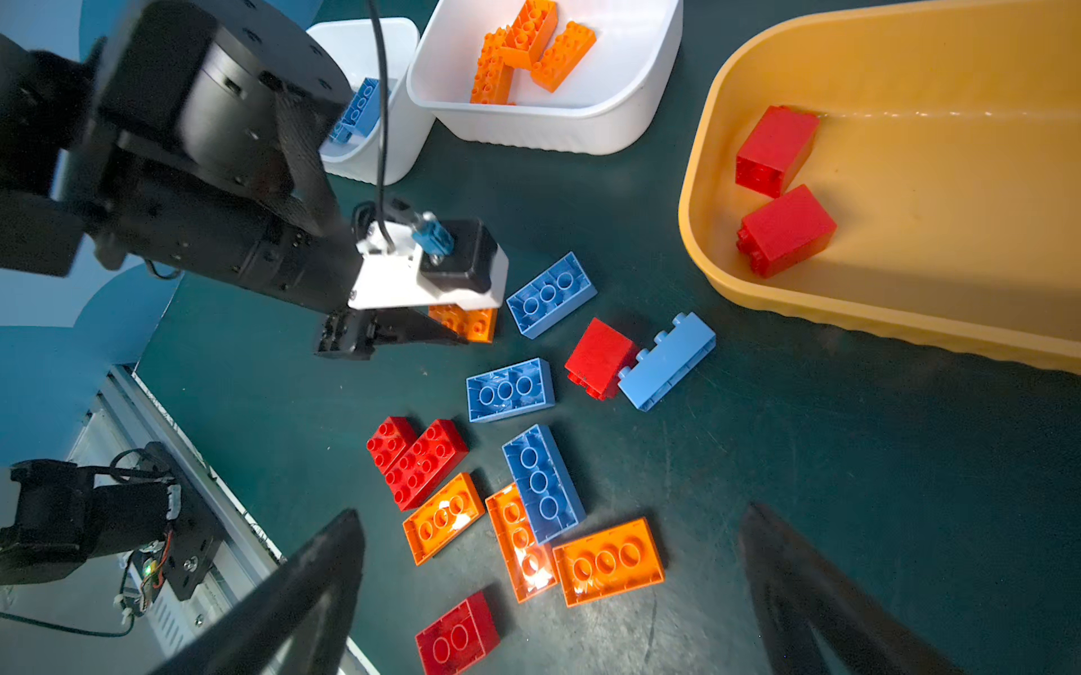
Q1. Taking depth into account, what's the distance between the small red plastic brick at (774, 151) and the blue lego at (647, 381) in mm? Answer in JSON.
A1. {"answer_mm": 163}

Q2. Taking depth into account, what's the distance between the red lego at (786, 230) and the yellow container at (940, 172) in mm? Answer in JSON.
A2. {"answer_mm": 101}

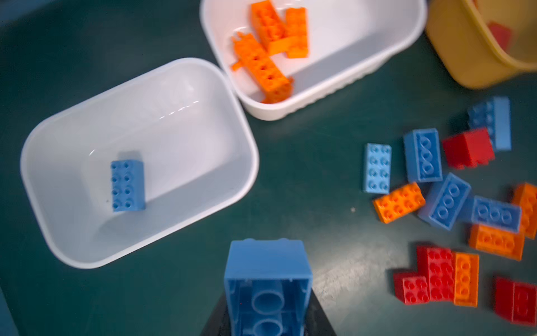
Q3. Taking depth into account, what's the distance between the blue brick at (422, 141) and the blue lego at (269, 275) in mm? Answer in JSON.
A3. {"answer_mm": 297}

